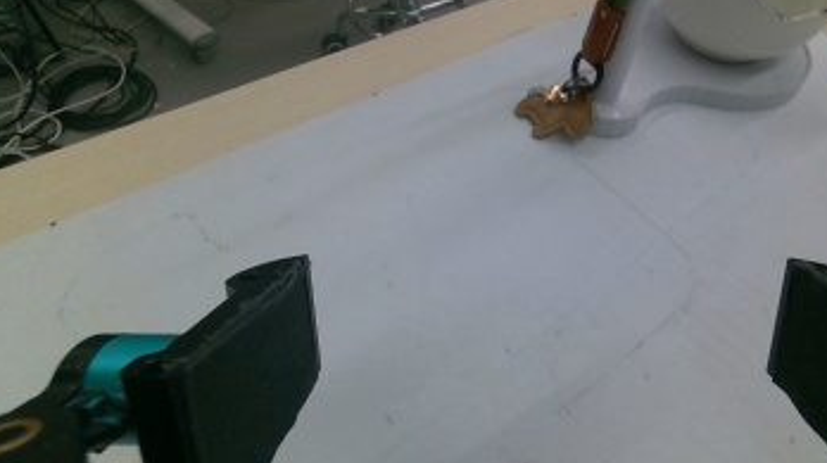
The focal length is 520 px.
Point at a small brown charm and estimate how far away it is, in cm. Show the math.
Position in the image: (557, 108)
Edges: (514, 112), (592, 112)
Size in pixels = 592 - 514 = 78 px
Physical size ≈ 5.4 cm
Depth = focal length · physical size / size in pixels = 520 · 5.4 / 78 = 36.0 cm
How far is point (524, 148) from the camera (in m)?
0.344
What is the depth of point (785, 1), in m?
0.403
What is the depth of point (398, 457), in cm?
22.1
